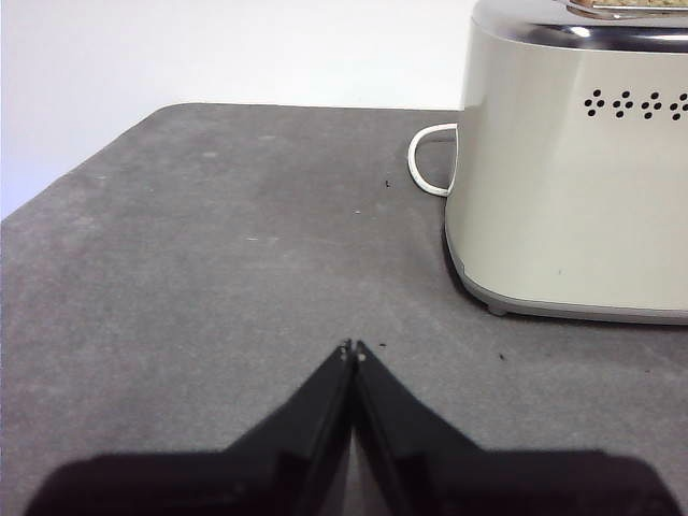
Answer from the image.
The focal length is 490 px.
how much further back is point 5,44 compared to point 296,284
Report lengths in inches. Reply in plain English.
=> The distance from the camera to point 5,44 exceeds that to point 296,284 by 13 inches.
Of the two, point 91,41 and point 489,61, which one is farther back? Reply in plain English.
=> Of point 91,41 and point 489,61, the one with the larger depth is point 91,41.
What's the distance from my viewpoint to point 536,369? Report lengths in inches. Reply in plain English.
=> The estimated depth of point 536,369 from the camera is 11 inches.
Given point 326,210 and point 129,479, return the one closer to the camera. Reply in plain English.
=> Looking at point 326,210 and point 129,479, the camera sits closer to point 129,479.
